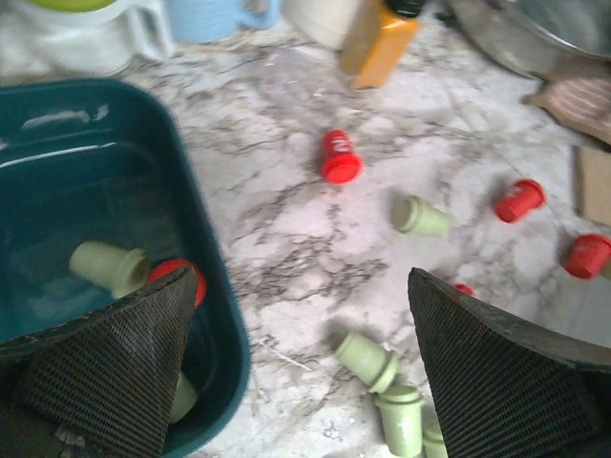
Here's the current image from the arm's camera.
**Question:** Need to know the nearer one: point <90, 218> or point <443, 199>.
**Answer:** Point <90, 218>

**Question:** How much distance separates the camera from point <409, 263>?
**Answer:** 343 millimeters

**Question:** Could you check which is nearer to the camera, point <446, 350> or point <94, 32>?
**Answer:** Point <446, 350>

**Question:** What's the depth to point <432, 160>?
**Answer:** 393 millimeters

**Question:** Estimate the distance between the camera and point <136, 59>.
**Answer:** 338 millimeters

